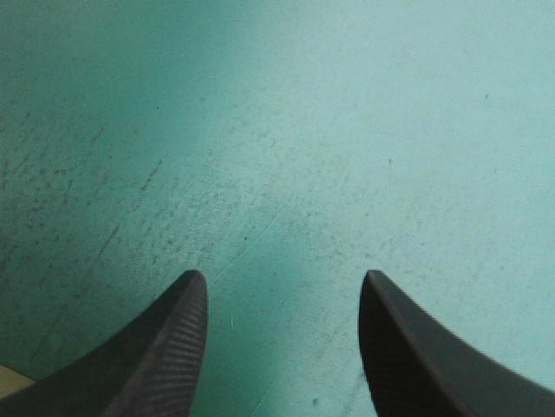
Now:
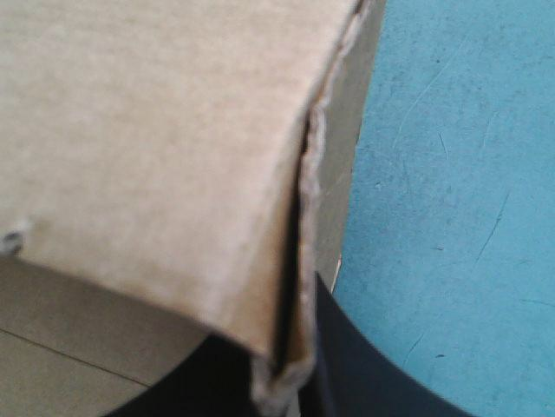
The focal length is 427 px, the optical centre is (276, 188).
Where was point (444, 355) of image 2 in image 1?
out of view
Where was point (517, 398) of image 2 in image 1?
out of view
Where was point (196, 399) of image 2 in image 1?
on the gripper
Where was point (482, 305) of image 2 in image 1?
out of view
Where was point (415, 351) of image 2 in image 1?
out of view
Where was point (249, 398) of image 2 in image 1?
on the gripper
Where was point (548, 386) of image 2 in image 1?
out of view
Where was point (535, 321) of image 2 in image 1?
out of view
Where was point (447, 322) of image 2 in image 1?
out of view
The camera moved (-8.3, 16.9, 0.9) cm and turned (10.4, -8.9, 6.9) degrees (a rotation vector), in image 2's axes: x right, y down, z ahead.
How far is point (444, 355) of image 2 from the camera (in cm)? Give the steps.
Same point in image 1: out of view, so can't triangulate
Depth ≈ 22.6 cm
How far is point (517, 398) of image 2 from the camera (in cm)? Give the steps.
Same point in image 1: out of view, so can't triangulate
Depth ≈ 21.6 cm
